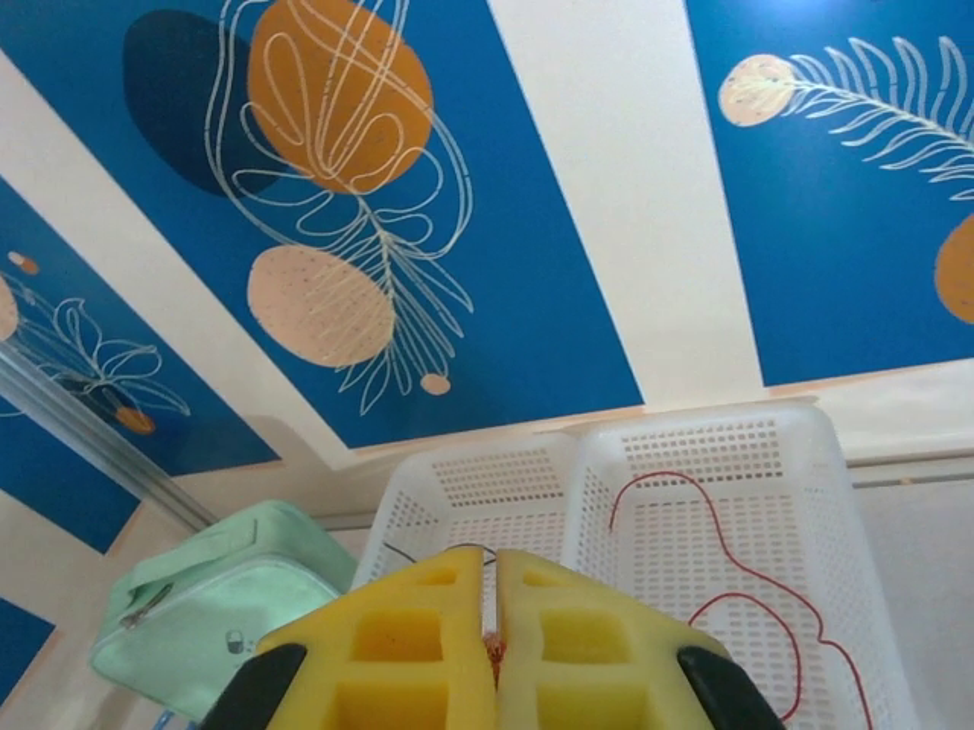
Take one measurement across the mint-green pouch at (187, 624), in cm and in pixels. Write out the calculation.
True span ≈ 26.5 cm
Endpoints: (121, 684), (309, 517)
Span in pixels = √((309 − 121)² + (684 − 517)²) = 251 px
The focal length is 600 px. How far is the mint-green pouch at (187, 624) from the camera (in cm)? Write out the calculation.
Distance from the camera = focal length × true span ÷ span in pixels = 600 × 26.5 ÷ 251 = 63.3 cm
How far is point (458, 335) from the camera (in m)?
0.651
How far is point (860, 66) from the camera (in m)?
0.401
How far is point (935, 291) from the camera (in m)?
0.506
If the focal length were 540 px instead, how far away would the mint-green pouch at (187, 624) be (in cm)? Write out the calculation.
Distance from the camera = focal length × true span ÷ span in pixels = 540 × 26.5 ÷ 251 = 57.0 cm
